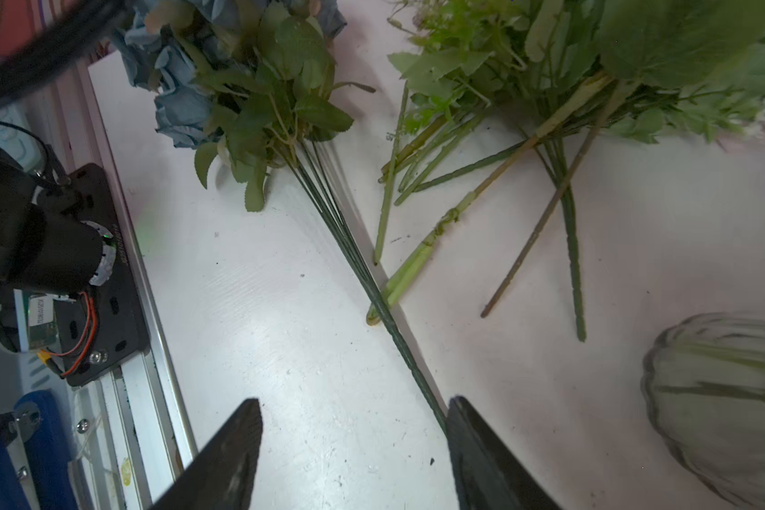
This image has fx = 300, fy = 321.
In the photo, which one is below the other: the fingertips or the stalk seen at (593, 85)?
the fingertips
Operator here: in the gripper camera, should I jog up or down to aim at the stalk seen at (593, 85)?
up
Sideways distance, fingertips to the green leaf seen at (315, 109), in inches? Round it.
left: 1 inch
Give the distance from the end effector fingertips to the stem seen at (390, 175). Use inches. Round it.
approx. 8 inches
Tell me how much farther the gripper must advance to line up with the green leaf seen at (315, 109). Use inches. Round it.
approx. 7 inches
